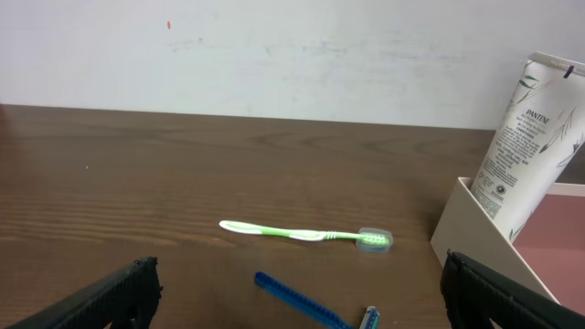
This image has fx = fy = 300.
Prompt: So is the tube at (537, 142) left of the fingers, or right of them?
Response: Looks like right.

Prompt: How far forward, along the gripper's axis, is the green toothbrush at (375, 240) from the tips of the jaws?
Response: The green toothbrush at (375, 240) is 17.6 cm ahead.

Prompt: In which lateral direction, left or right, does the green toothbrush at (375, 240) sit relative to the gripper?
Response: Right, as far as I can tell.

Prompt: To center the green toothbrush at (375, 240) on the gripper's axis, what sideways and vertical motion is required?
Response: Shift 8.5 cm right and 13.8 cm down.

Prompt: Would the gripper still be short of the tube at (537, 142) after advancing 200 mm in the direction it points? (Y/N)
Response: N

